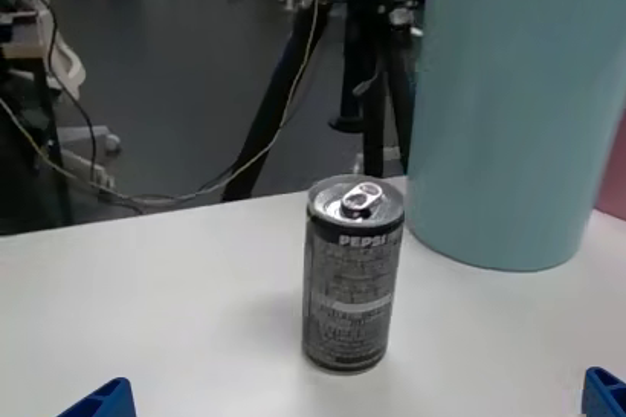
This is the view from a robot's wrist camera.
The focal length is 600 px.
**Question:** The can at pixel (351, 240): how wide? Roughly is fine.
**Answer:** around 50 millimeters

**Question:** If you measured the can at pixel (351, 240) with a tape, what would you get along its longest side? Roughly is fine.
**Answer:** around 110 millimeters

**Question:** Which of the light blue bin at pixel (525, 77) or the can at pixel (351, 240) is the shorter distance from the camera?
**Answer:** the can

